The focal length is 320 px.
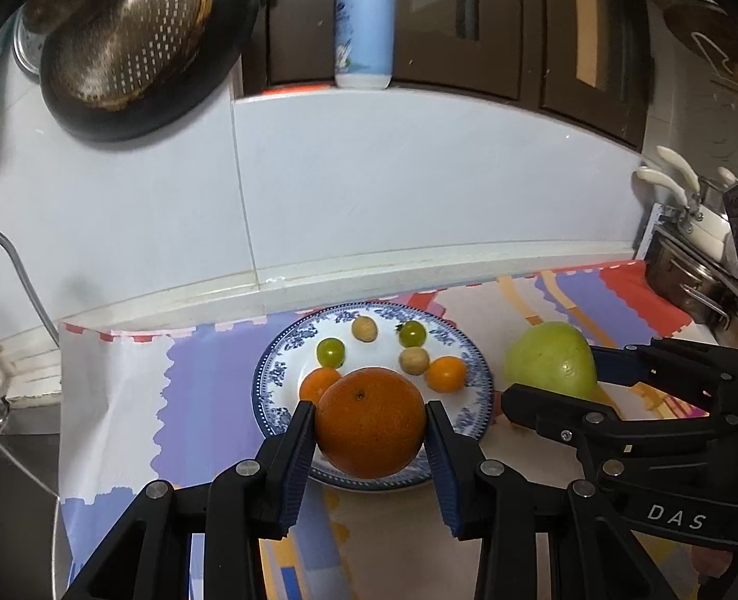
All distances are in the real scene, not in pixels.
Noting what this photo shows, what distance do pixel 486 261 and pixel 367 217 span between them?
0.17 m

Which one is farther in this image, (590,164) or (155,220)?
(590,164)

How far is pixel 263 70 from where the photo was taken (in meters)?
0.27

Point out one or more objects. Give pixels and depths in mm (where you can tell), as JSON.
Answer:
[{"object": "bottle", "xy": [365, 33]}, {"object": "blue-and-white plate", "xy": [270, 391], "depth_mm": 260}, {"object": "green fruit", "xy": [551, 360], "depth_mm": 125}]

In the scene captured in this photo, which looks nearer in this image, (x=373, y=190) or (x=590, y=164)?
(x=373, y=190)

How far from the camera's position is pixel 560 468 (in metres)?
0.20

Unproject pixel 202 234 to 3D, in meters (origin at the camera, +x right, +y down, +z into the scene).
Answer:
(-0.172, -0.071, 0.291)

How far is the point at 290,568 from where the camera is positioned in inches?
5.76

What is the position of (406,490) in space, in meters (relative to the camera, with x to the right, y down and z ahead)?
(0.028, 0.137, 0.199)

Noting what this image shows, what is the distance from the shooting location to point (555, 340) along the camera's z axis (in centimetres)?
12.9

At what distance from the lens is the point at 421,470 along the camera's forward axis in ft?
0.66

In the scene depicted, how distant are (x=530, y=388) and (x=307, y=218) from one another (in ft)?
0.88

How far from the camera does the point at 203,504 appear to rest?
0.06 m

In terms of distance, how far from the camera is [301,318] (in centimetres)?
34.6

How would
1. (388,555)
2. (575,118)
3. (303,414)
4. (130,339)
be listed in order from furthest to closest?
(575,118) > (130,339) > (388,555) > (303,414)

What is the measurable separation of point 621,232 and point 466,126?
1.404 feet

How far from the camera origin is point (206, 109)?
22.2 centimetres

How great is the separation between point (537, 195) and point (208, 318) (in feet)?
1.47
